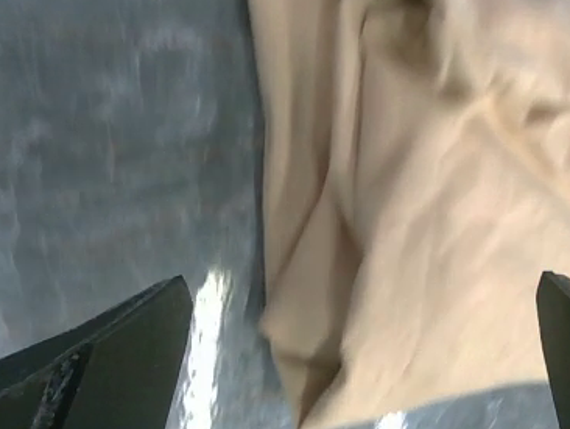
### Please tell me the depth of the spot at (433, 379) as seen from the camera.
8.6 in

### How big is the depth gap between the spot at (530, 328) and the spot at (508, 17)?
1.5 in

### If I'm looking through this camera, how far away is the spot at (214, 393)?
9.3 in

